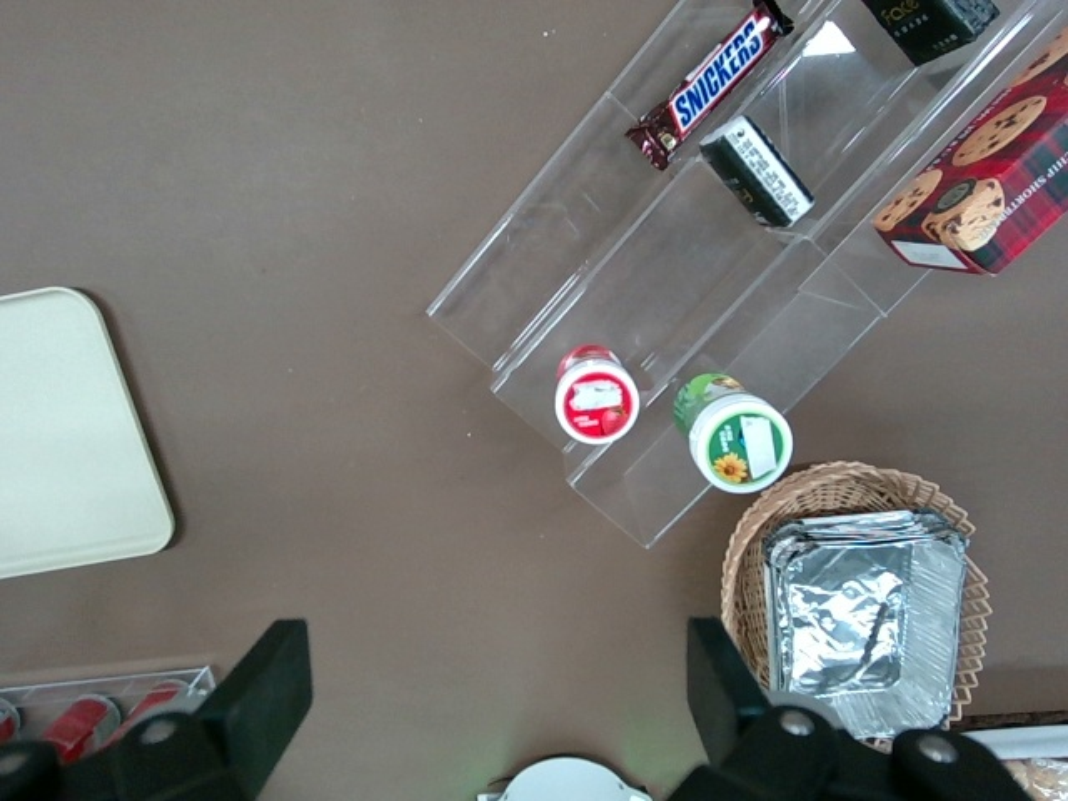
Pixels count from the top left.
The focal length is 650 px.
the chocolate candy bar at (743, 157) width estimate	3.4cm
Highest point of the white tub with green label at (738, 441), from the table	23.6cm
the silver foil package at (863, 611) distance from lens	59.0cm
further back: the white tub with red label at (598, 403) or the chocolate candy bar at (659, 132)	The chocolate candy bar
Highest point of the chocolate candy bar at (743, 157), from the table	14.6cm
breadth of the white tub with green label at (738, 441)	5.0cm
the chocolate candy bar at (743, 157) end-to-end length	7.7cm
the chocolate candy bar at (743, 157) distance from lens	40.5cm
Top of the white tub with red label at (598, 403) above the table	17.2cm
